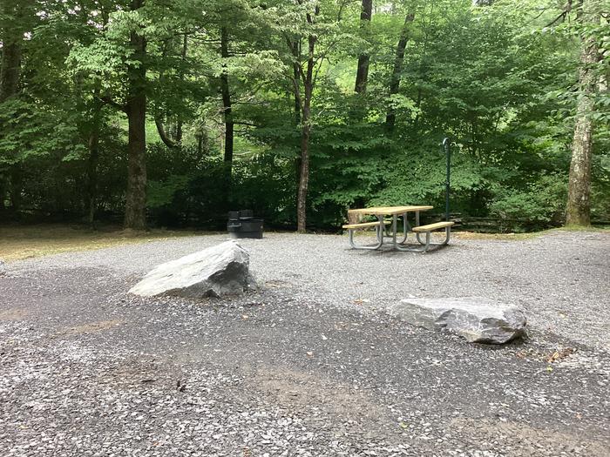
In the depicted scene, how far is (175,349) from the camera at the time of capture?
10.2 ft

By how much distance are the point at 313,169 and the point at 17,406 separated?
1059 cm

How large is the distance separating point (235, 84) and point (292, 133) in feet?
7.60

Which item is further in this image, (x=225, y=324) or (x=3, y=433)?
(x=225, y=324)

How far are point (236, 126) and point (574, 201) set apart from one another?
10.2 metres

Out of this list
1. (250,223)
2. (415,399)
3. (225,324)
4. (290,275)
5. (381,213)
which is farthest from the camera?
(250,223)

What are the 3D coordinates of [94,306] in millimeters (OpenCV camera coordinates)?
(-2015, 751, 4172)

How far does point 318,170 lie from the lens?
12.4 m

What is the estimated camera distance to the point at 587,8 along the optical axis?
20.5 ft

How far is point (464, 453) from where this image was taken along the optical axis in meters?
1.91

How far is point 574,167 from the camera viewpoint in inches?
355

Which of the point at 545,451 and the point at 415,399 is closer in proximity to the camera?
the point at 545,451

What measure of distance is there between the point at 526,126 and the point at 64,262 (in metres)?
10.6

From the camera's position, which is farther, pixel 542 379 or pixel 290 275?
pixel 290 275

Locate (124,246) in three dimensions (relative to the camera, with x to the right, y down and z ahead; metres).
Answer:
(-3.50, 0.35, 8.42)

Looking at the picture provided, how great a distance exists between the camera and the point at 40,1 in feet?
32.4

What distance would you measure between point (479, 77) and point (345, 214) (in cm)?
505

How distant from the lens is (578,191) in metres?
9.08

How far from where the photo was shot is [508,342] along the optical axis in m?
3.17

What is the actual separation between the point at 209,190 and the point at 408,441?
12109 millimetres

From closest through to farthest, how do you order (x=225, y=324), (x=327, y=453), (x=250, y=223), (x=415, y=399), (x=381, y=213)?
(x=327, y=453) < (x=415, y=399) < (x=225, y=324) < (x=381, y=213) < (x=250, y=223)

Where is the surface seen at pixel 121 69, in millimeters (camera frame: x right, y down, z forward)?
(-3947, -3432, 9375)

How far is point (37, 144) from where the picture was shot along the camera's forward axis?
9.46 meters
